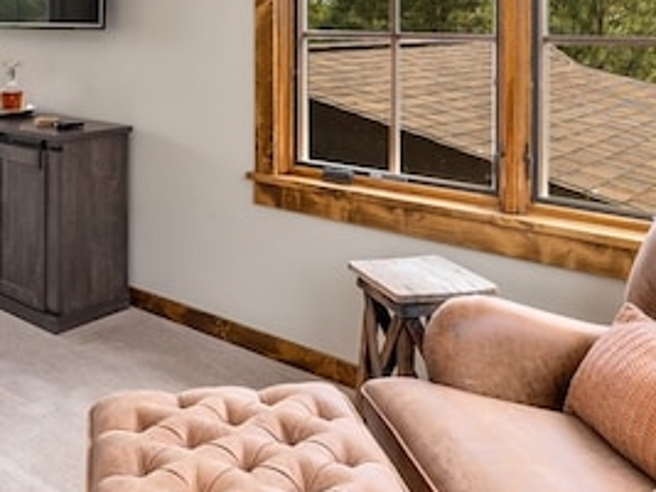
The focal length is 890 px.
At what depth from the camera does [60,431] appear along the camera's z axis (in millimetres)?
2719

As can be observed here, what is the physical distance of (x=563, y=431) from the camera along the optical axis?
6.31ft

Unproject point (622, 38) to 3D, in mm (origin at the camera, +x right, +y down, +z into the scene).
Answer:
(834, -607, 2713)

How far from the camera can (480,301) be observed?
2.16 metres

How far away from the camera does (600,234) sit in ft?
8.86

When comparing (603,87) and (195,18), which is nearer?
(603,87)

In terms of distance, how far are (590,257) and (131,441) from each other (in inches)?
60.3

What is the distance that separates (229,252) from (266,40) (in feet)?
2.82

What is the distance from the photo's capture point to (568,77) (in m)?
2.85

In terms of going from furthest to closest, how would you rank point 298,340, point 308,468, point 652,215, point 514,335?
point 298,340, point 652,215, point 514,335, point 308,468

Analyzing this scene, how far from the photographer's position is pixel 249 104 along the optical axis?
11.2 feet

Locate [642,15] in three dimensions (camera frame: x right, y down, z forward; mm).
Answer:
(883, -665, 2693)

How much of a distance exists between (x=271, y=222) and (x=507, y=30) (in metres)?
1.13

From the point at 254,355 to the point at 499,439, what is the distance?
5.79ft

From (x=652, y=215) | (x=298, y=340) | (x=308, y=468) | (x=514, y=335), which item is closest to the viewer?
(x=308, y=468)

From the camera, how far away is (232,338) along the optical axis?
11.8 feet

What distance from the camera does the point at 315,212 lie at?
129 inches

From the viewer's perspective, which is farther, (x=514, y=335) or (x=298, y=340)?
(x=298, y=340)

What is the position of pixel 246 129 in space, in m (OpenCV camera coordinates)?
(-0.31, -0.45, 3.44)

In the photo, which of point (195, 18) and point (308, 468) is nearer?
point (308, 468)

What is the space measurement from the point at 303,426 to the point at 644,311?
811 millimetres

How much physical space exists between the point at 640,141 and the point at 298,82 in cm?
120

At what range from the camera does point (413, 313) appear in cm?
247
